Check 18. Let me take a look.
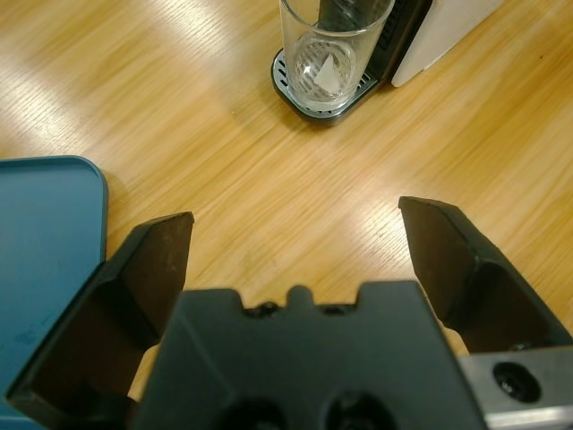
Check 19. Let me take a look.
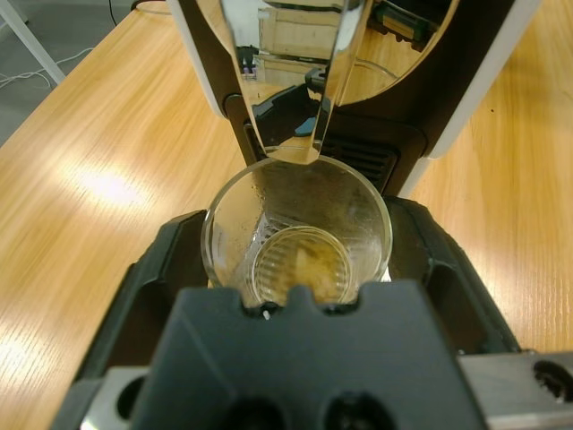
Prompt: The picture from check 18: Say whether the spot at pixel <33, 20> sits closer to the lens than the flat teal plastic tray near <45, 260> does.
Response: no

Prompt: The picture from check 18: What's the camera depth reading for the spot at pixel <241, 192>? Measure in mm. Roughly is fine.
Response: The distance between the camera and the spot at pixel <241, 192> comes out to 253 mm.

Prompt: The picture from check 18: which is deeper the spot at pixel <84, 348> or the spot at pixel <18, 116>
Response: Measured from the camera, the farther of the spot at pixel <84, 348> and the spot at pixel <18, 116> is the spot at pixel <18, 116>.

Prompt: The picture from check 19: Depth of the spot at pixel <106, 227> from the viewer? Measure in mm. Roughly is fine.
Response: The distance between the camera and the spot at pixel <106, 227> comes out to 234 mm.

